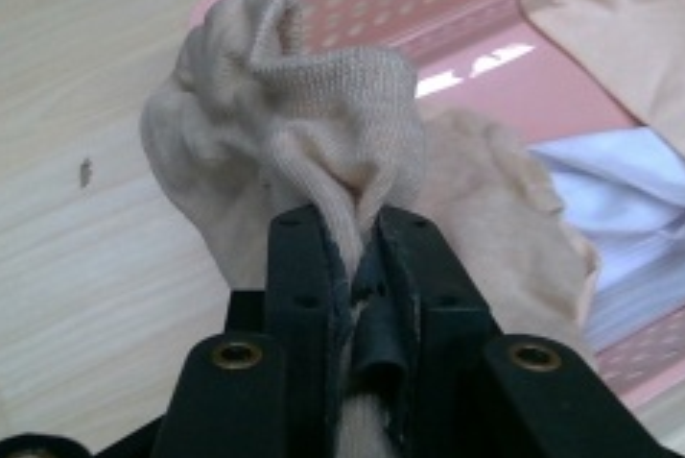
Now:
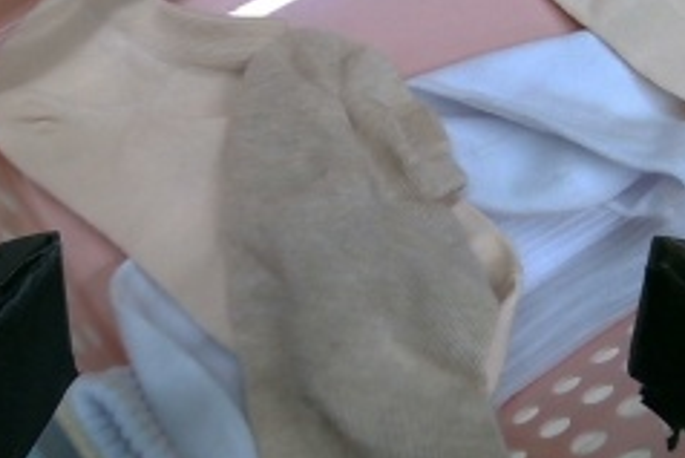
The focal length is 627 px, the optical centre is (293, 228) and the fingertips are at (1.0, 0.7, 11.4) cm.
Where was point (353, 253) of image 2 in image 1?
[497, 232]
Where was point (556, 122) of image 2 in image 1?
[624, 175]
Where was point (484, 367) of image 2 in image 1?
[576, 304]
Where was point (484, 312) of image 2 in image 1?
[579, 271]
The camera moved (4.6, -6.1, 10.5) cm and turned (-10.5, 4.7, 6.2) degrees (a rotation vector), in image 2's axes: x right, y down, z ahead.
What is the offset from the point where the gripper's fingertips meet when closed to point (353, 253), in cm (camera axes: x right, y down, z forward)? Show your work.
In image 1: (497, 232)
Lens distortion: small
Corrected for the turn = (497, 232) rotated by (10.5, -4.7, -6.2) degrees = (438, 98)
Disparity in y = 98 - 253 = -155 px
Pixels from centre = 98 - 228 = -130 px
Depth = (focal length * move down - pixels from centre * move ahead) / disparity = (627 * (-6.1) - (-130) * 10.5) / (-155) = (-3824.7 - (-1365)) / (-155) = -2459.7 / (-155) = 15.9 cm
Right of the camera = (x - centre x) * depth / focal length = (353 - 293) * 15.9 / 627 = 1.5 cm
Down from the camera = (y - centre y) * depth / focal length = (253 - 228) * 15.9 / 627 = 0.6 cm
From the fingertips = (right, down, depth) - fingertips = (1.5, 0.6, 15.9) - (1.0, 0.7, 11.4) = (0.5, -0.1, 4.5) cm
Would closing now pinch that exact spot? no
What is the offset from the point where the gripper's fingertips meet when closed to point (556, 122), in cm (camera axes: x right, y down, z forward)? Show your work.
In image 1: (624, 175)
Lens distortion: small
Corrected for the turn = (624, 175) rotated by (10.5, -4.7, -6.2) degrees = (558, 27)
Disparity in y = 27 - 122 = -95 px
Pixels from centre = 27 - 228 = -201 px
Depth = (focal length * move down - pixels from centre * move ahead) / disparity = (627 * (-6.1) - (-201) * 10.5) / (-95) = (-3824.7 - (-2110.5)) / (-95) = -1714.2 / (-95) = 18.0 cm
Right of the camera = (x - centre x) * depth / focal length = (556 - 293) * 18.0 / 627 = 7.6 cm
Down from the camera = (y - centre y) * depth / focal length = (122 - 228) * 18.0 / 627 = -3.0 cm
From the fingertips = (right, down, depth) - fingertips = (7.6, -3.0, 18.0) - (1.0, 0.7, 11.4) = (6.6, -3.7, 6.6) cm
Would closing now pinch that exact spot? no
